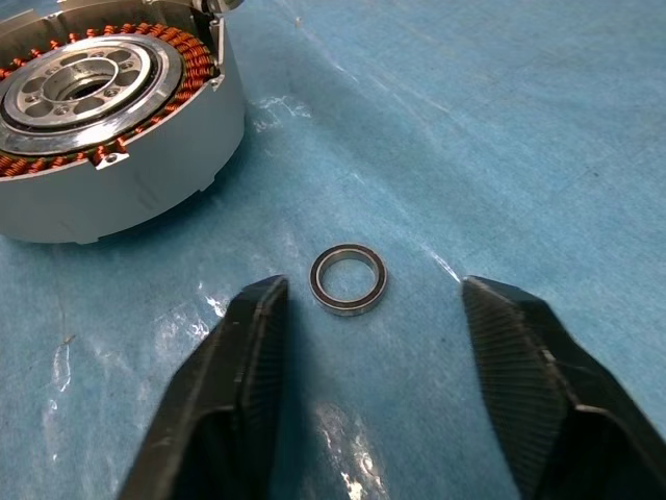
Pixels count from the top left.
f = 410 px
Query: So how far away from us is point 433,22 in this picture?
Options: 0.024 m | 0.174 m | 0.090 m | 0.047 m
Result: 0.174 m
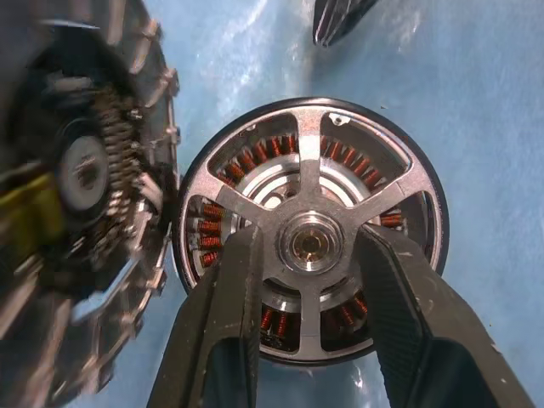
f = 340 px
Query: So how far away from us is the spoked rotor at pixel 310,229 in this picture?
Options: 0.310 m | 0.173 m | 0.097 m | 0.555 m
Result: 0.097 m
